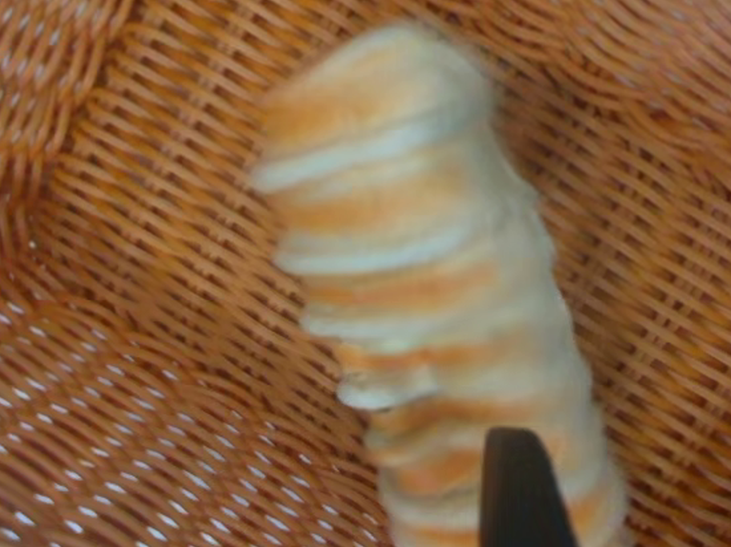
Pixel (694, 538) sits 23.0 centimeters from the camera.
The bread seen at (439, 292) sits 18.4 centimeters from the camera.
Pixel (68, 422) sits 20.4 centimeters from the camera.
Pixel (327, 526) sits 21.8 centimeters from the camera.
